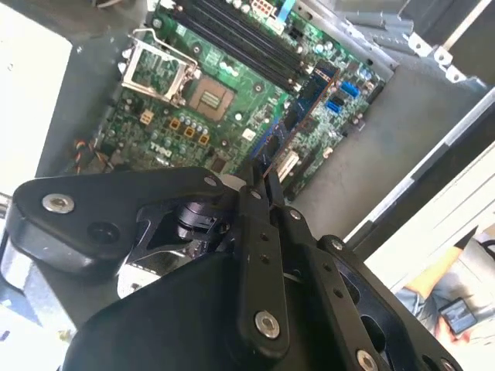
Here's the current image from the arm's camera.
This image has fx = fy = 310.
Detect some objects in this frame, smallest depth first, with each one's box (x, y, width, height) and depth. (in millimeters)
1. green computer motherboard: [96, 0, 287, 199], 342 mm
2. black handheld device: [439, 298, 38, 37], 940 mm

